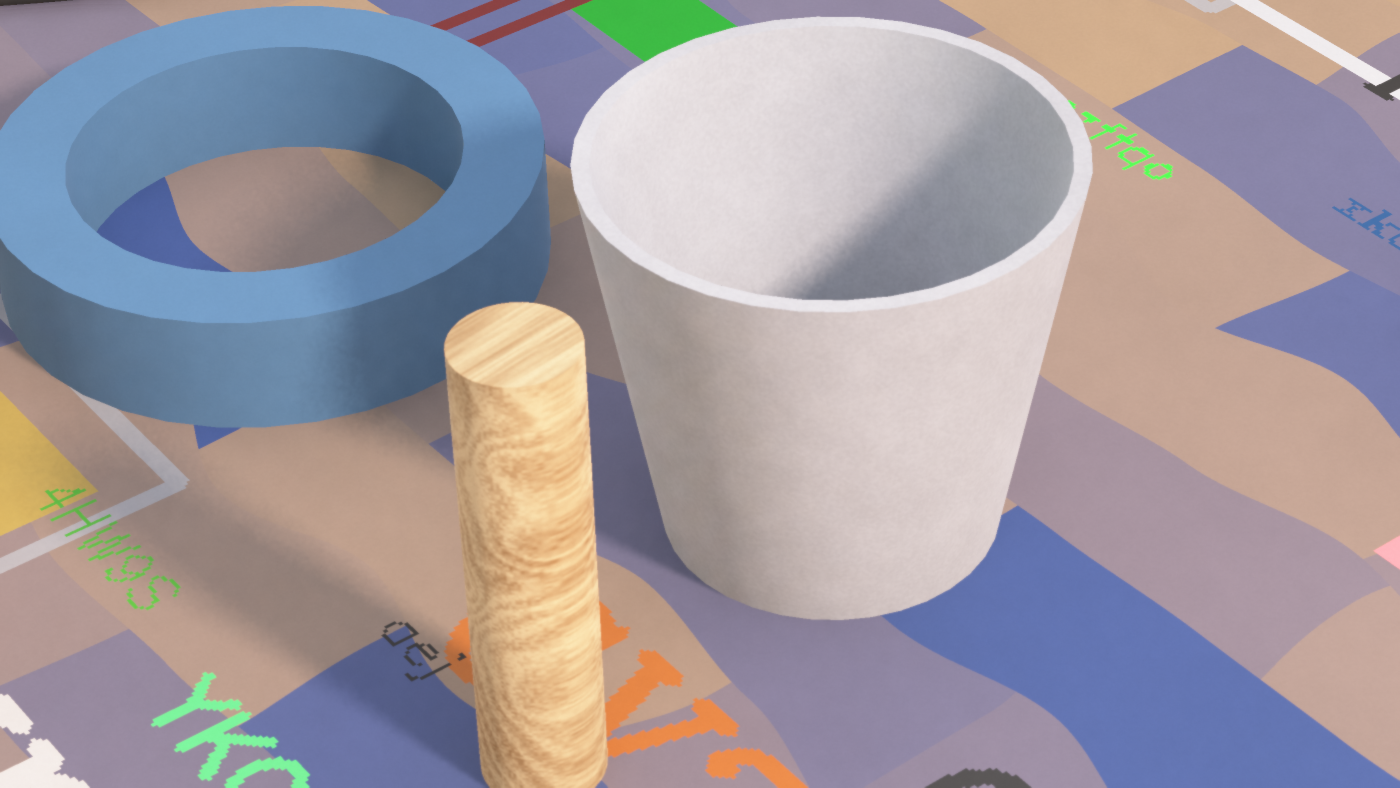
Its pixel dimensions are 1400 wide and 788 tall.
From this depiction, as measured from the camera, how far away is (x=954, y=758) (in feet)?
1.837

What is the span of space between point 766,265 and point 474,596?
110mm

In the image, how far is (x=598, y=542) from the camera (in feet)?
1.982

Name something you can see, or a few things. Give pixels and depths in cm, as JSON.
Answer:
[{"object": "cup", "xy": [831, 202], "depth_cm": 61.0}]

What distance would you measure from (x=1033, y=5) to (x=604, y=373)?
0.154 m

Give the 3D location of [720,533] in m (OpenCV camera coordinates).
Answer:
(0.003, 0.023, 0.580)

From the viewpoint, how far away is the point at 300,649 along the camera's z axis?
0.584 m

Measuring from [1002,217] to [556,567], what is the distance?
0.116 m

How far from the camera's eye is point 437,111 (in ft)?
2.226

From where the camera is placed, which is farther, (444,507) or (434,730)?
(444,507)

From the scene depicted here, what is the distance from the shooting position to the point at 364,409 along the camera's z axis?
635 millimetres

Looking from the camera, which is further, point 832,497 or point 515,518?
point 832,497

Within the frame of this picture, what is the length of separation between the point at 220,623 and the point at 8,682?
37 millimetres

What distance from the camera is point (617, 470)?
2.033 ft

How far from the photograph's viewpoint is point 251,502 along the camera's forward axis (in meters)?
0.615

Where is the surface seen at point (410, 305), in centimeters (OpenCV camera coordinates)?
(-5.3, -1.6, 62.6)

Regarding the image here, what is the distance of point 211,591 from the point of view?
596 millimetres
